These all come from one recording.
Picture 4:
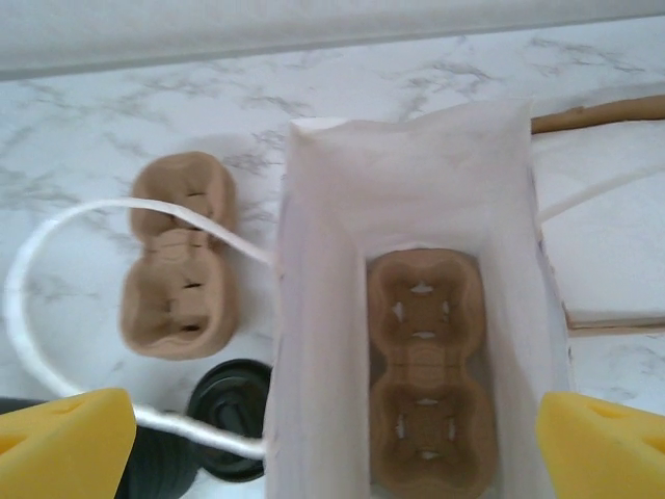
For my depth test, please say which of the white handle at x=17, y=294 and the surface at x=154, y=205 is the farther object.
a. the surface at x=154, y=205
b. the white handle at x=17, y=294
b.
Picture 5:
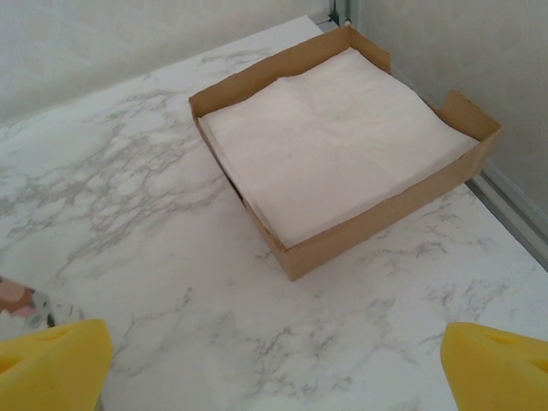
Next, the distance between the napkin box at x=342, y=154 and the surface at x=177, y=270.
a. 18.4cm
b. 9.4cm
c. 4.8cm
a.
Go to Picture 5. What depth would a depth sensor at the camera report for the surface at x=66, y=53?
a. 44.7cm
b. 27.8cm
a.
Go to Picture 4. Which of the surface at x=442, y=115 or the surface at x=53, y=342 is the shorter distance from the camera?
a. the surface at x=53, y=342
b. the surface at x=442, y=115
b.
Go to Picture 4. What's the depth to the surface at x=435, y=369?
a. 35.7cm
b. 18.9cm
a.
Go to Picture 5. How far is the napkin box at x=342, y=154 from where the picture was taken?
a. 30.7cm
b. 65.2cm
a.
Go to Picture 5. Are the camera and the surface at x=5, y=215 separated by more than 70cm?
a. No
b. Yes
a.
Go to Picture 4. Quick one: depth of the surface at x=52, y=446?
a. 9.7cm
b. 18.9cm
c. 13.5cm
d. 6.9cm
d.
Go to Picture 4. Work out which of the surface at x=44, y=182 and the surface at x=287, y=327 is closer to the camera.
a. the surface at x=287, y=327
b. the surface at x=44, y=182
a.
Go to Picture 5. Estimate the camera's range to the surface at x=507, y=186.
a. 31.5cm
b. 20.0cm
a.
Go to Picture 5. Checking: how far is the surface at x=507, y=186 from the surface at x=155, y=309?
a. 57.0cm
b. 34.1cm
b.
